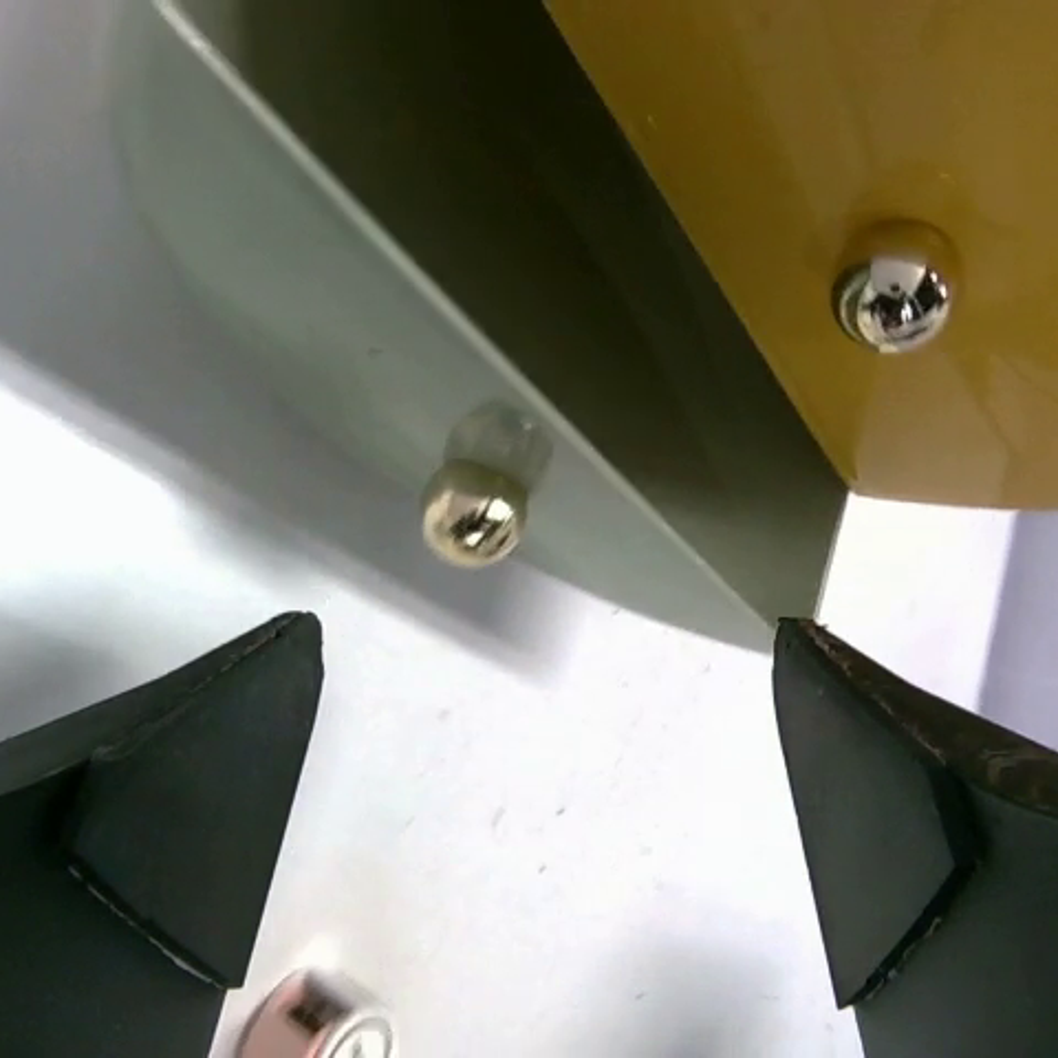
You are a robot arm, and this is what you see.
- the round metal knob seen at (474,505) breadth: 22 mm
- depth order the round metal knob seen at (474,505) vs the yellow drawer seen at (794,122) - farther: The round metal knob
